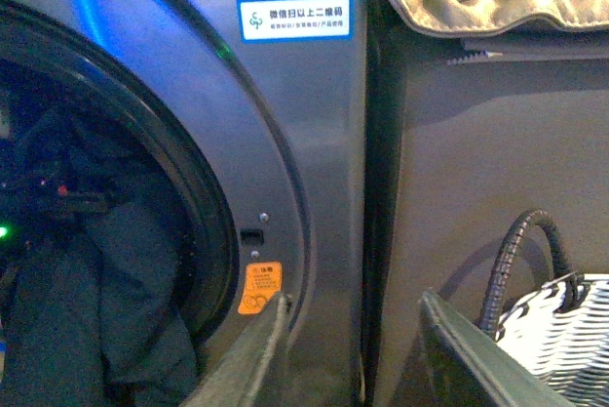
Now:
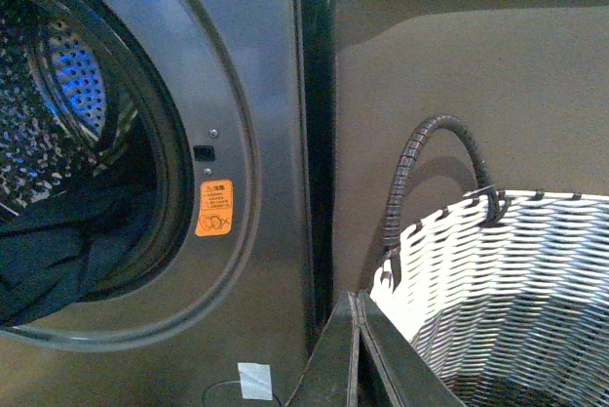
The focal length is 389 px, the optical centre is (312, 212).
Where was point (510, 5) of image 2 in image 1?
[604, 87]
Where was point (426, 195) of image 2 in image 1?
[489, 273]
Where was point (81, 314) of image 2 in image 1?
hidden
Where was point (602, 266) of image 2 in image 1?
out of view
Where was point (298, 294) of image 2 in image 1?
[346, 369]
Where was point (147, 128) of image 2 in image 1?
[190, 210]
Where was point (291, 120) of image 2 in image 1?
[352, 206]
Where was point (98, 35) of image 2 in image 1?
[140, 119]
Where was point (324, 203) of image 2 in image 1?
[376, 276]
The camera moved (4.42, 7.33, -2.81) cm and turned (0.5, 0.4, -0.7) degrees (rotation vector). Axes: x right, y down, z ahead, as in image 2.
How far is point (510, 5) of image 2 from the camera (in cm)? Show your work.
Same point in image 1: (604, 87)
Lens distortion: small
With the camera's turn undone = (604, 87) rotated by (-0.5, -0.4, 0.7) degrees = (600, 95)
Parallax in x = 600 - 510 = 90 px
Pixels from centre = 600 - 312 = 288 px
Depth = (focal length * move right - pixels from centre * move ahead) / parallax = (389 * 4.42 - 288 * (-2.81)) / 90 = (1719.38 - (-809.28)) / 90 = 2528.66 / 90 = 28.1 cm
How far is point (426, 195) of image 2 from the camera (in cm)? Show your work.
Same point in image 1: (489, 273)
Lens distortion: small
With the camera's turn undone = (489, 273) rotated by (-0.5, -0.4, 0.7) degrees = (485, 278)
Parallax in y = 278 - 195 = 83 px
Pixels from centre = 278 - 212 = 66 px
Depth = (focal length * move down - pixels from centre * move ahead) / parallax = (389 * 7.33 - 66 * (-2.81)) / 83 = (2851.37 - (-185.46)) / 83 = 3036.83 / 83 = 36.6 cm
